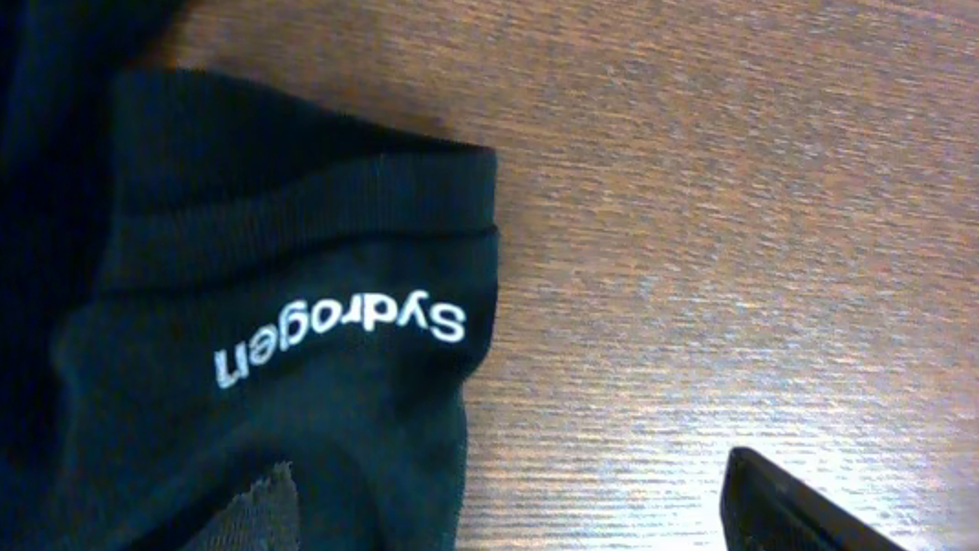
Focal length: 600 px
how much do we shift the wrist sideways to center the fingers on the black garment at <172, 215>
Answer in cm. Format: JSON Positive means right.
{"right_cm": -6}
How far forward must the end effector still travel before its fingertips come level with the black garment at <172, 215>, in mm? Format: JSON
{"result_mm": 24}
